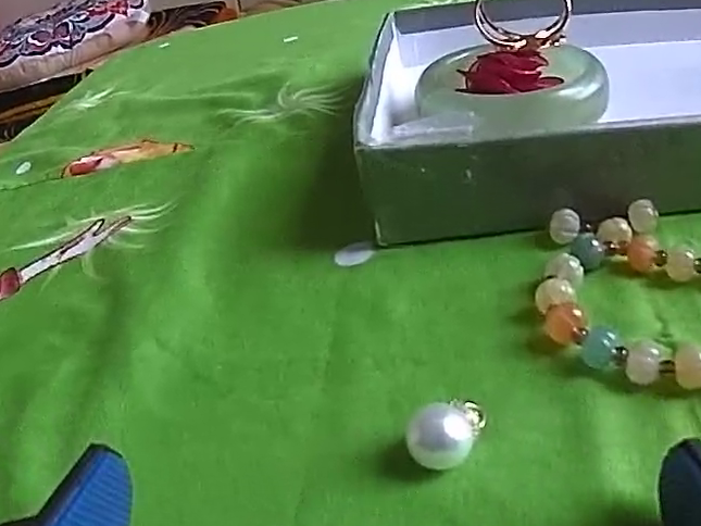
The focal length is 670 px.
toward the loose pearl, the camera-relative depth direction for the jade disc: closer
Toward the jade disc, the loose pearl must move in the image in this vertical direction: up.
